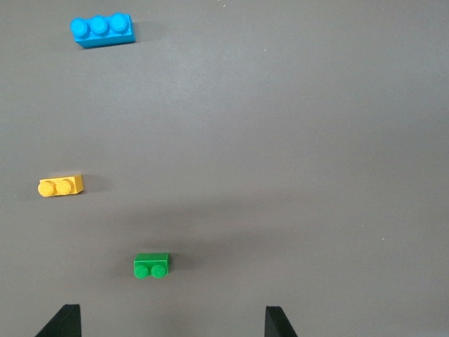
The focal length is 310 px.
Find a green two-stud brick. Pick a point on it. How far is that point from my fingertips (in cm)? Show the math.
Where the fingertips would meet: pixel (174, 312), depth ≈ 16.4 cm
Green two-stud brick: pixel (152, 265), depth ≈ 57.6 cm
Ahead = object depth − fingertip depth = 57.6 − 16.4 = 41.2 cm
Right of the fingertips ≈ -6.6 cm
Down from the fingertips ≈ 6.9 cm
Total distance = √(ahead² + right² + down²) = √(41.2² + (-6.6)² + 6.9²) = 42.3 cm
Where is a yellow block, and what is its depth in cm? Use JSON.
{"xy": [60, 186], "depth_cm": 53.5}
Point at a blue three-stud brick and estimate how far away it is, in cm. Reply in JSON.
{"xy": [101, 29], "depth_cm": 49.4}
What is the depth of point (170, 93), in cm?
56.0
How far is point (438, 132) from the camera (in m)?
0.578
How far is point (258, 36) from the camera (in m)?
0.543
